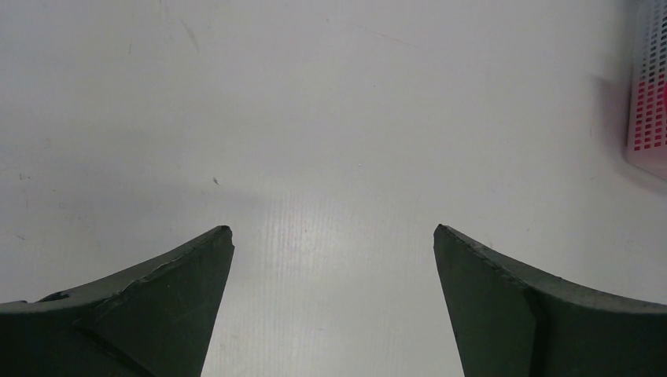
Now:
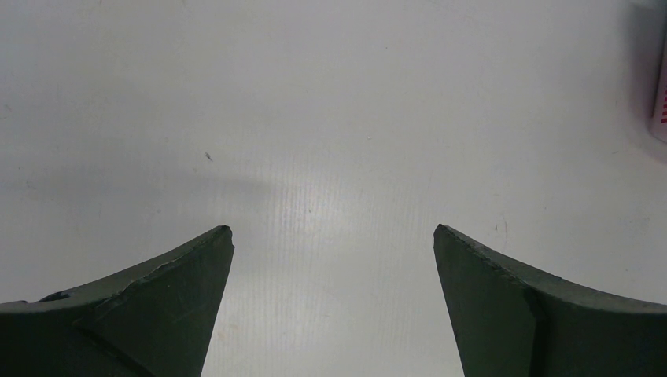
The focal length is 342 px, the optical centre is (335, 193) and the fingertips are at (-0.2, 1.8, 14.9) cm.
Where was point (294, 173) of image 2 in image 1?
[291, 195]
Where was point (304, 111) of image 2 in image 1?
[300, 140]
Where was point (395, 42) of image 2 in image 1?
[381, 80]
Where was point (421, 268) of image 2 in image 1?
[412, 286]
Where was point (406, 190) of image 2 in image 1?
[394, 212]
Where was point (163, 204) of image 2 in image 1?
[174, 222]
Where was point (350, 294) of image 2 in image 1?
[344, 310]
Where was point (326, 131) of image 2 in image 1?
[320, 158]
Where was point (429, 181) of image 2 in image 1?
[416, 203]
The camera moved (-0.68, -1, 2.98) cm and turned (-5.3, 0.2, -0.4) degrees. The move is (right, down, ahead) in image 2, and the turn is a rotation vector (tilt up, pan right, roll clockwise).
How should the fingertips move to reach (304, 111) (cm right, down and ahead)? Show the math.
Match in image 1: (300, 140)
Lens distortion: small
With the camera's turn undone = (300, 140) rotated by (5.3, -0.2, 0.4) degrees = (299, 107)
Parallax in x = 299 - 304 = -5 px, too small to triangulate
Depth ≈ 27.5 cm
Right of the camera = (x - centre x) * depth / focal length = (304 - 335) * 27.5 / 342 = -2.5 cm
Down from the camera = (y - centre y) * depth / focal length = (111 - 193) * 27.5 / 342 = -6.6 cm
Offset = (right, down, depth) - fingertips = (-2.5, -6.6, 27.5) - (-0.2, 1.8, 14.9) = (-2.3, -8.4, 12.6) cm
Between the fingers? no
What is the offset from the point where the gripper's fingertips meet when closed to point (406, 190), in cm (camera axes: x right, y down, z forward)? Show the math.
Match in image 1: (394, 212)
Lens distortion: small
With the camera's turn undone = (394, 212) rotated by (5.3, -0.2, 0.4) degrees = (393, 181)
Parallax in x = 393 - 406 = -13 px
Pixels from centre = 393 - 335 = 58 px
Depth = (focal length * move right - pixels from centre * move ahead) / parallax = (342 * (-0.68) - 58 * 2.98) / (-13) = (-232.56 - 172.84) / (-13) = -405.4 / (-13) = 31.2 cm
Right of the camera = (x - centre x) * depth / focal length = (406 - 335) * 31.2 / 342 = 6.5 cm
Down from the camera = (y - centre y) * depth / focal length = (190 - 193) * 31.2 / 342 = -0.3 cm
Offset = (right, down, depth) - fingertips = (6.5, -0.3, 31.2) - (-0.2, 1.8, 14.9) = (6.7, -2.1, 16.3) cm
Between the fingers? no
